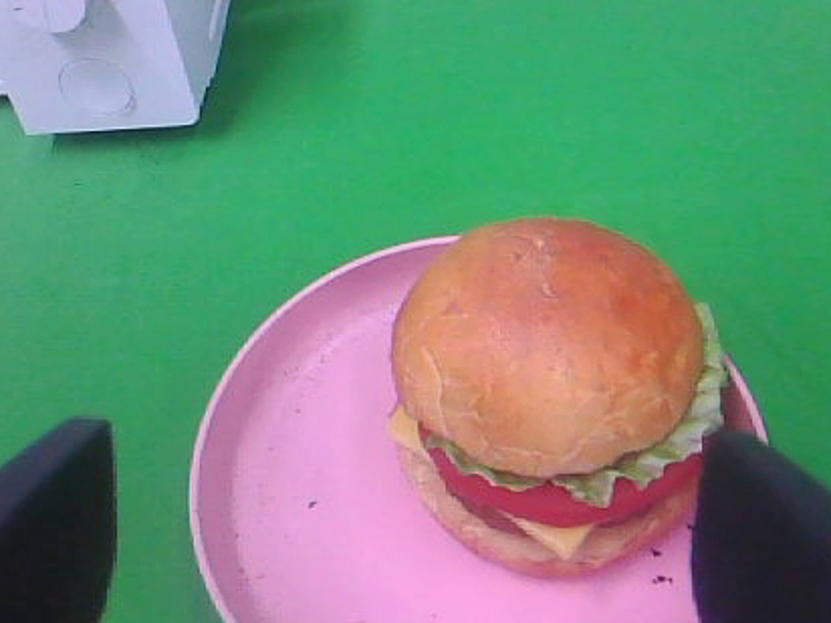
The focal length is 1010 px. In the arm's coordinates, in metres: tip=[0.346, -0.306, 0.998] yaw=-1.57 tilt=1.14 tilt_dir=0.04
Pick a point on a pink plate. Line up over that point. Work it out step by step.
Pink plate: at (313, 555)
Going straight down, the gripper lands: below the picture
Error right in the picture ≈ -0.053 m
Error up in the picture ≈ 0.121 m
Picture right, in the arm's axes = (cos(yaw), sin(yaw)) = (cos(-1.57), sin(-1.57)) = (0.001, -1.000)
Picture up, in the arm's axes = (-sin(yaw), cos(yaw)) = (1.000, 0.001)
Move = error right × picture right + error up × picture up = -0.053 × (0.001, -1.000) + 0.121 × (1.000, 0.001) = (0.121, 0.053) m
Goal = tip + move = (0.346, -0.306) + (0.121, 0.053) = (0.467, -0.253) m
Distance to move = √(0.121² + 0.053²) = 0.132 m
Lined up before moving (within 0.02 m)? 0.132 ≥ 0.02, so no
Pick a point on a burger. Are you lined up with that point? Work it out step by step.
Burger: at (549, 369)
Going straight down, the gripper lands: below the picture
Error right in the picture ≈ 0.035 m
Error up in the picture ≈ 0.134 m
Picture right, in the arm's axes = (cos(yaw), sin(yaw)) = (cos(-1.57), sin(-1.57)) = (0.001, -1.000)
Picture up, in the arm's axes = (-sin(yaw), cos(yaw)) = (1.000, 0.001)
Move = error right × picture right + error up × picture up = 0.035 × (0.001, -1.000) + 0.134 × (1.000, 0.001) = (0.134, -0.035) m
Goal = tip + move = (0.346, -0.306) + (0.134, -0.035) = (0.480, -0.341) m
Distance to move = √(0.134² + (-0.035)²) = 0.138 m
Lined up (within 0.02 m)? 0.138 ≥ 0.02, so no
